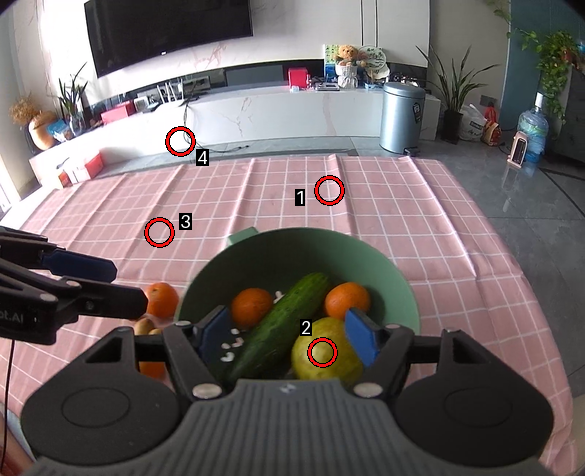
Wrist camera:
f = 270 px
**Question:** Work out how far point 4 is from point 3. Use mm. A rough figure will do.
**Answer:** 1522 mm.

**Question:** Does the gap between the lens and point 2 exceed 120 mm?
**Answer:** Yes.

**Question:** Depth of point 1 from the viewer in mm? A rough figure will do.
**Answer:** 473 mm.

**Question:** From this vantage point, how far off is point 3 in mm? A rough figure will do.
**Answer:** 423 mm.

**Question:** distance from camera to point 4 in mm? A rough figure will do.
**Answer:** 1673 mm.

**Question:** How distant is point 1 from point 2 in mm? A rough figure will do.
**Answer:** 329 mm.

